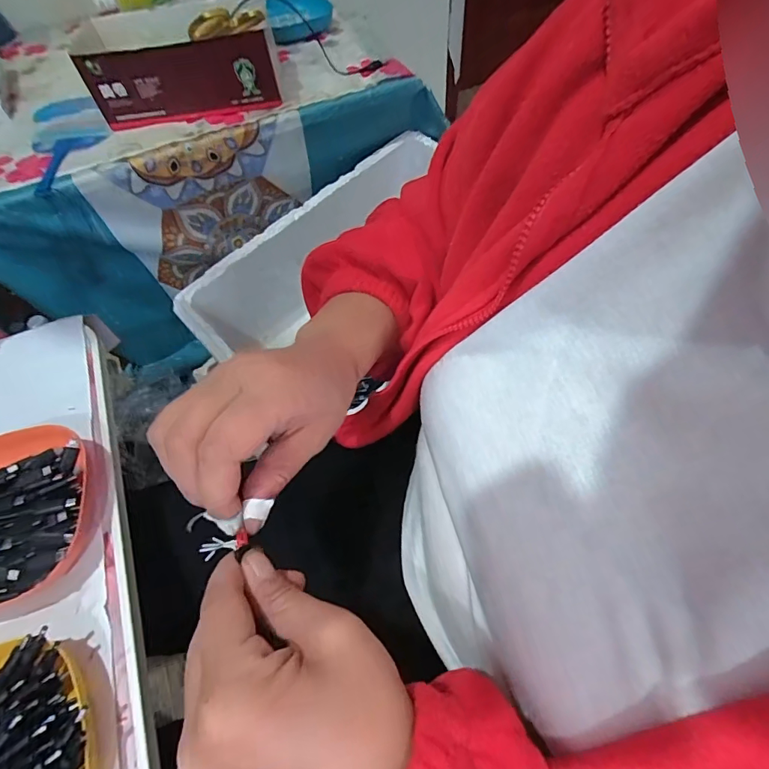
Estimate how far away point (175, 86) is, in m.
0.592
